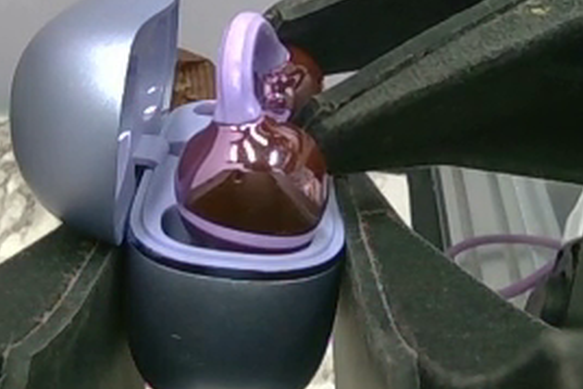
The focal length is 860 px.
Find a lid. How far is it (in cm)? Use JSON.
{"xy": [92, 77], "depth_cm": 9.6}
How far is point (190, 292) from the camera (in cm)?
9.6
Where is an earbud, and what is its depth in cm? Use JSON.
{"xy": [253, 174], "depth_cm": 9.7}
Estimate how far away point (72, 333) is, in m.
0.08
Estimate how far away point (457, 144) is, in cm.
13.0
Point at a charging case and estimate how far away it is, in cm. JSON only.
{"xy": [227, 327], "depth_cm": 9.7}
